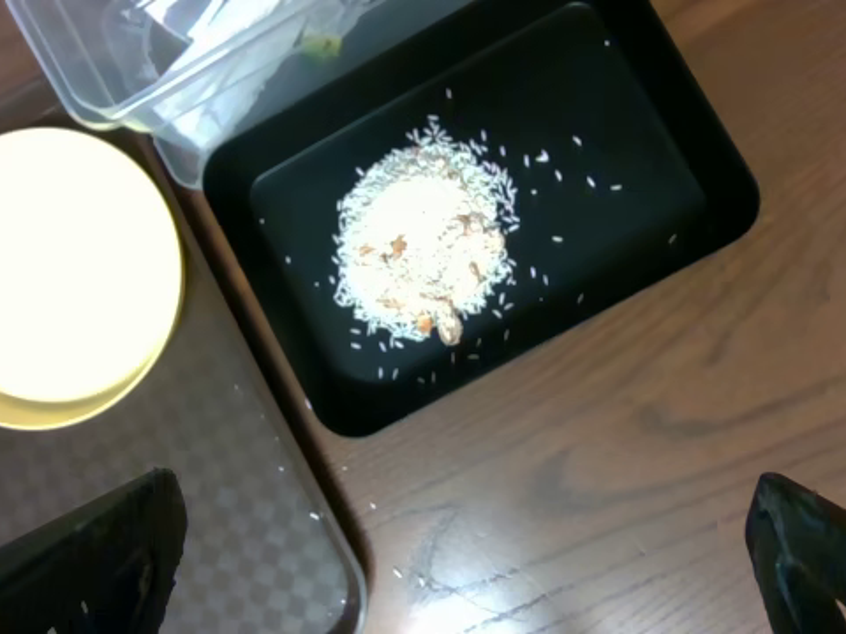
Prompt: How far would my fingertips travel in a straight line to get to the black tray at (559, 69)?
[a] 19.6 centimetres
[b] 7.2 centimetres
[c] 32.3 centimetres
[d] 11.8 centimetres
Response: [c] 32.3 centimetres

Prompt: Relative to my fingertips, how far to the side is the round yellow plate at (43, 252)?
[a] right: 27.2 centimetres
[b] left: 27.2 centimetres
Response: [b] left: 27.2 centimetres

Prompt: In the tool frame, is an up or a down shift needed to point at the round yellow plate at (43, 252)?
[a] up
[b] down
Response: [b] down

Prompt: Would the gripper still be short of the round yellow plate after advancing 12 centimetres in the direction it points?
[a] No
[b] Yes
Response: [b] Yes

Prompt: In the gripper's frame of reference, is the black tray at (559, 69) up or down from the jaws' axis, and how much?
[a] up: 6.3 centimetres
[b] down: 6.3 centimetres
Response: [a] up: 6.3 centimetres

